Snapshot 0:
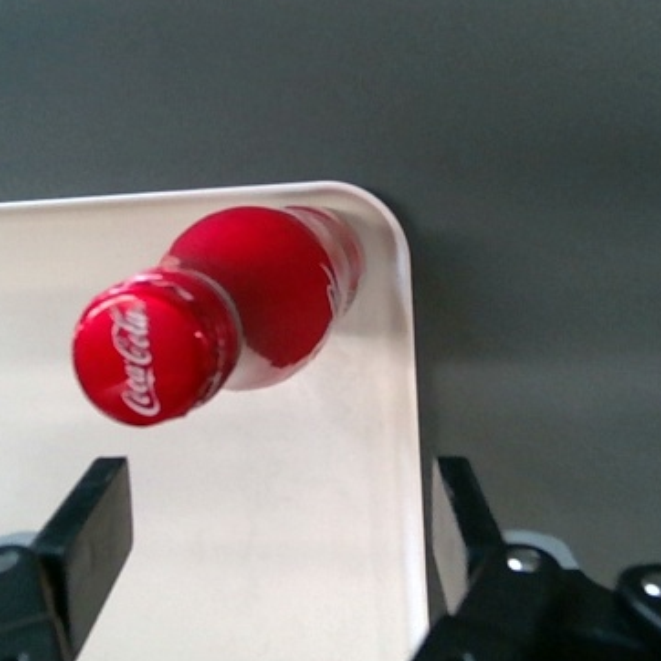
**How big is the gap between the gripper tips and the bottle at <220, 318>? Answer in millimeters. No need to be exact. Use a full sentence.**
Right now, the bottle at <220, 318> is 40 mm from the gripper tips.

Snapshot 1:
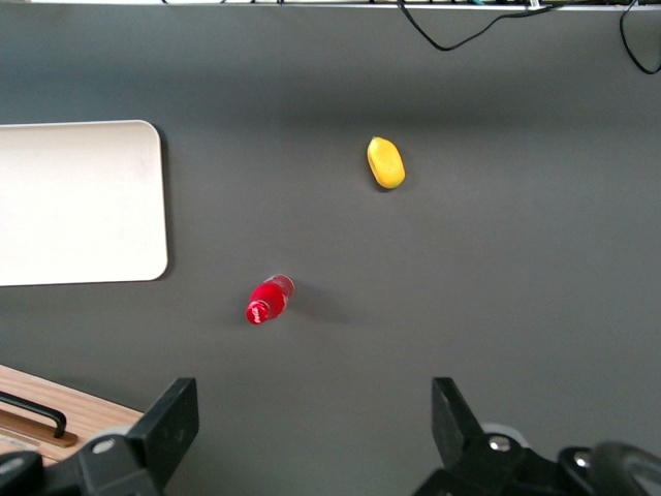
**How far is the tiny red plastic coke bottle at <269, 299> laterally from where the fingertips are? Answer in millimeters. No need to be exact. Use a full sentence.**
To line the gripper up with the tiny red plastic coke bottle at <269, 299>, it needs to move 80 mm to the left.

